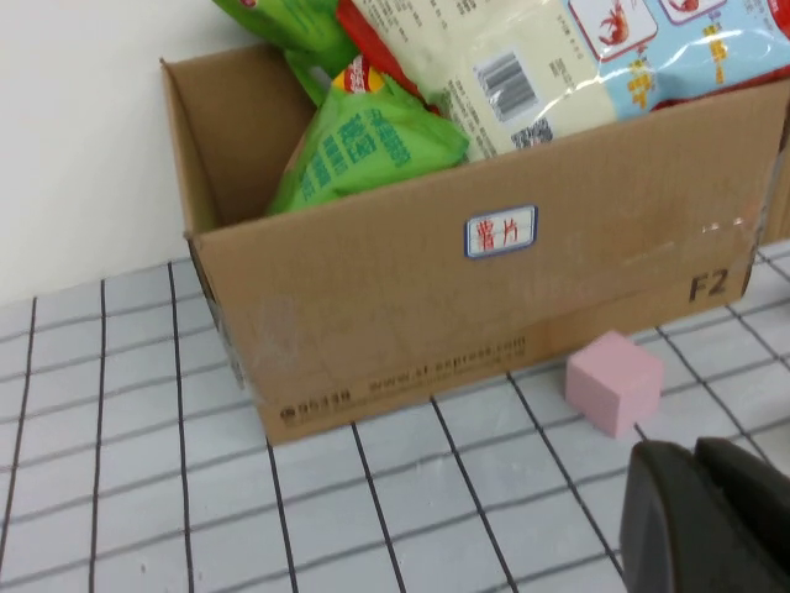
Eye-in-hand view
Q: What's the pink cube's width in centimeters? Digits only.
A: 5.5
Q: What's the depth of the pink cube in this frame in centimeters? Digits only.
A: 38.3
